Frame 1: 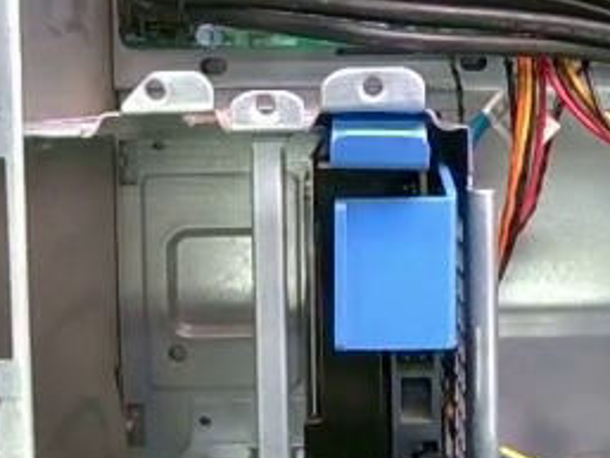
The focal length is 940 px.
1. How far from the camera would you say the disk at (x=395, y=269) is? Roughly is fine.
159 mm
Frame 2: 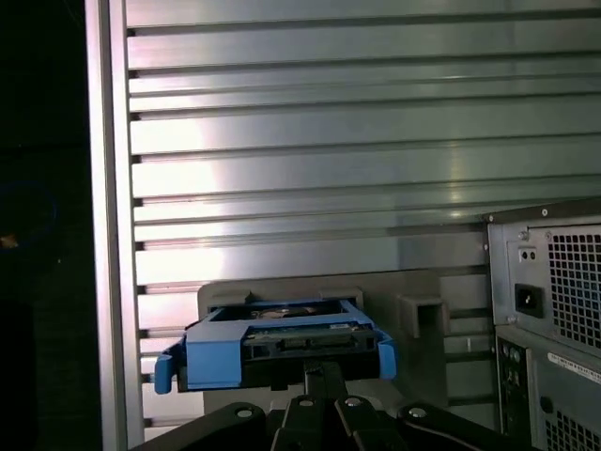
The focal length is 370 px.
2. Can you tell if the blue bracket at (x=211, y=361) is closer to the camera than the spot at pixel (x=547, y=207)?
Yes
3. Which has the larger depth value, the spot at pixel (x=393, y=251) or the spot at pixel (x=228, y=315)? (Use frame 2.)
The spot at pixel (x=393, y=251)
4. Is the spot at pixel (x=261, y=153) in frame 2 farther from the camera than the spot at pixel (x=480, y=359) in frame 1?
Yes
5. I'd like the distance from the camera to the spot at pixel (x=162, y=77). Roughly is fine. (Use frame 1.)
156 mm
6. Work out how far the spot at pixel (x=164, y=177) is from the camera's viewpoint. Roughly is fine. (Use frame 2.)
338 mm
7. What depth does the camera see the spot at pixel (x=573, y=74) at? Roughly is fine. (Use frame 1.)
232 mm
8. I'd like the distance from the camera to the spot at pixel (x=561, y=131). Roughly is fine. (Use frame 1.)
308 mm
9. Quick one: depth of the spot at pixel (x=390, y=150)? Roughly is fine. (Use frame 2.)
343 mm
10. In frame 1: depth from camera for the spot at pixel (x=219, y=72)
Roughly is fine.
301 mm
